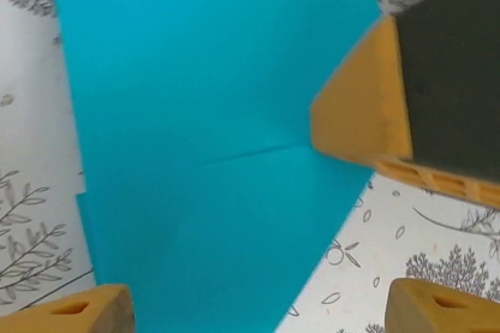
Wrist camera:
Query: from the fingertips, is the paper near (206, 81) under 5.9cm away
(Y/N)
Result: N
